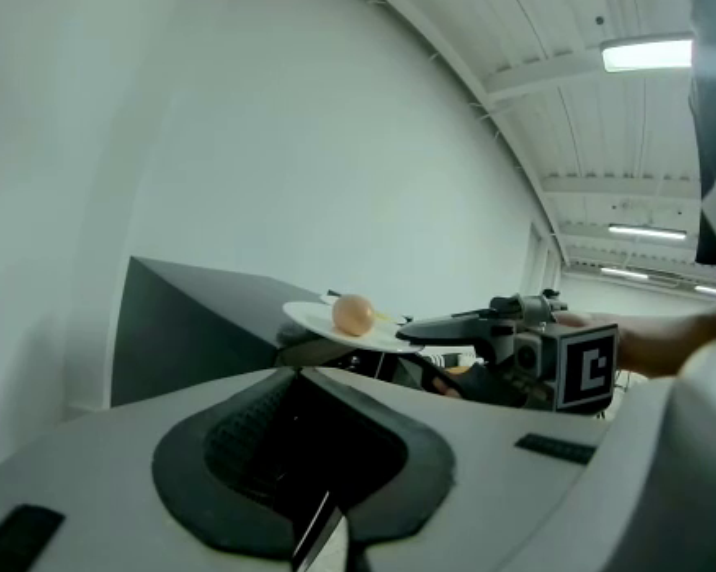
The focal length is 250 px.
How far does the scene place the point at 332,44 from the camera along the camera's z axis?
0.866 m

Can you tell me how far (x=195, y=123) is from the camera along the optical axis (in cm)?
59.2

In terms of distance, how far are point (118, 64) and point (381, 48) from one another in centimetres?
135.3

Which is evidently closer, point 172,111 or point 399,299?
point 172,111

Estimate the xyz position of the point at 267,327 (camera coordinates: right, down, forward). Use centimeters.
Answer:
(-8.0, 4.0, 21.4)

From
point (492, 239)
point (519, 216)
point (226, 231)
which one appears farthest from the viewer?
point (519, 216)

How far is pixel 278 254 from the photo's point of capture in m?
0.927

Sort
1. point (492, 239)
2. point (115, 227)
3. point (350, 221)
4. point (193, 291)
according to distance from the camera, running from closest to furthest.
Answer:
1. point (193, 291)
2. point (115, 227)
3. point (350, 221)
4. point (492, 239)

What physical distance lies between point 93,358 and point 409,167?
67.62 inches

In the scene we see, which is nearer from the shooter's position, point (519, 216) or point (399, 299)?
point (399, 299)

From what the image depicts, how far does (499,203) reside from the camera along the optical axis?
91.75 inches

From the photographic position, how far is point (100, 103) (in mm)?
354

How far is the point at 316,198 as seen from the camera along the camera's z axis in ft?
3.239

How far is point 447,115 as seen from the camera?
5.106ft

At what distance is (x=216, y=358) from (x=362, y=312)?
141mm

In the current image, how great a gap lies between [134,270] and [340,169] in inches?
37.64

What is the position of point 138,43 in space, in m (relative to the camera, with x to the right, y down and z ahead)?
(-0.672, -0.795, 0.354)

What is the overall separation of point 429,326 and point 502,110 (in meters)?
2.453

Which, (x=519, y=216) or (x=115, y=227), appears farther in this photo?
(x=519, y=216)

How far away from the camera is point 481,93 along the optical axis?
1.628 metres

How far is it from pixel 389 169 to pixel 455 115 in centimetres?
96.6

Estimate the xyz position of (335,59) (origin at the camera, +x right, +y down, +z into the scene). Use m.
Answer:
(-0.043, -1.073, 0.895)

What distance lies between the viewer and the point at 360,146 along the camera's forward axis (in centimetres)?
108.6
